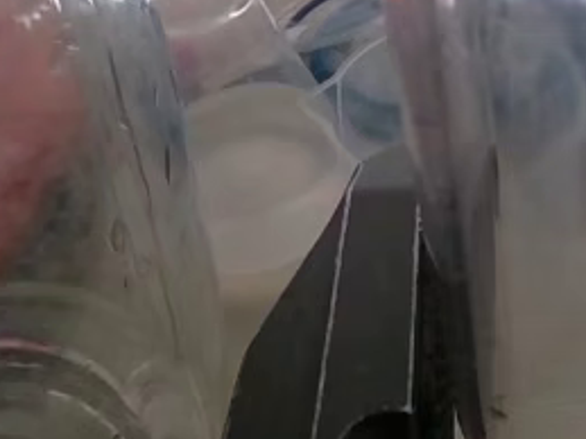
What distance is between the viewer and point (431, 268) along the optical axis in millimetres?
70

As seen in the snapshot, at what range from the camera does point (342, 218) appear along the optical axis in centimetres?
7.3

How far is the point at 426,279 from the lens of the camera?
0.225ft

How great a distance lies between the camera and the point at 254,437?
0.202ft

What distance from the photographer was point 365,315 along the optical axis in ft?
0.21

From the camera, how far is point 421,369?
0.06 meters

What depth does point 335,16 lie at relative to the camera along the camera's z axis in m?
0.43
